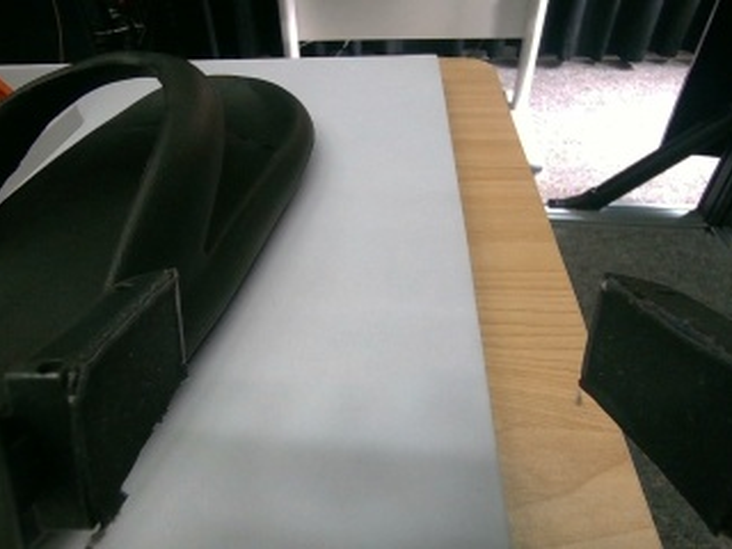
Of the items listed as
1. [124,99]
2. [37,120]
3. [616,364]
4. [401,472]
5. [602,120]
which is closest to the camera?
[616,364]

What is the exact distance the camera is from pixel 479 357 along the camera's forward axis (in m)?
0.163

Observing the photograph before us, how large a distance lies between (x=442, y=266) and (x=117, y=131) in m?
0.174

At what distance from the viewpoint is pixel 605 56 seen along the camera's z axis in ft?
6.094

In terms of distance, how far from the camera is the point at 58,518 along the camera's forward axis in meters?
0.064

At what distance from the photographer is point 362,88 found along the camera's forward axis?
0.328 m

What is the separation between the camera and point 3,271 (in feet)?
0.529

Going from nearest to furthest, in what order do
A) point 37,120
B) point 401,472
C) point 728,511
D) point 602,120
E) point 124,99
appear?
point 728,511
point 401,472
point 37,120
point 124,99
point 602,120

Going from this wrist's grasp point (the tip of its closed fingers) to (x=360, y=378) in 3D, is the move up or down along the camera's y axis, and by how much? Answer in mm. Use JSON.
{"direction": "down", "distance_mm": 24}

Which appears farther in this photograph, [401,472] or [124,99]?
[124,99]

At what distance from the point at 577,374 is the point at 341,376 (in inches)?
3.32

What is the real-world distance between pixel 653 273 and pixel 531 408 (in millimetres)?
1017

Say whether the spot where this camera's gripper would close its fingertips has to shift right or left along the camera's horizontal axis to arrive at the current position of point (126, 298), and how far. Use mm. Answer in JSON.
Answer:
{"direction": "left", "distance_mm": 42}

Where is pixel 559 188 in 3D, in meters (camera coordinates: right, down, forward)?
(0.486, -0.217, 1.289)

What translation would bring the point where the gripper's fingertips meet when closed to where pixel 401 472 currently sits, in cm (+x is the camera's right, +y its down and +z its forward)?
(0.8, 4.5, 2.1)

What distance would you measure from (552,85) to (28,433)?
1974 millimetres

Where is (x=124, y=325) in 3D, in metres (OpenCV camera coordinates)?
(-0.036, 0.008, 0.073)

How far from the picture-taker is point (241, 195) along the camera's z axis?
0.189 m

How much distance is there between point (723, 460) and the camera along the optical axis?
2.71 inches

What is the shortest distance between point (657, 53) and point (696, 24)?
5.20 inches

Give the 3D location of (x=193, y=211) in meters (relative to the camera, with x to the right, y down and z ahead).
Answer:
(-0.056, -0.020, 0.156)

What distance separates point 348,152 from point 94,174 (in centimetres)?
12.5

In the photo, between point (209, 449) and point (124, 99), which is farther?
point (124, 99)

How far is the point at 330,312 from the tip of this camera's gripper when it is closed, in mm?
67

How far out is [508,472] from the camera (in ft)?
0.496

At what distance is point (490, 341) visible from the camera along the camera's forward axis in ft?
0.621

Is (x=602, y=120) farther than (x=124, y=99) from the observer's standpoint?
Yes
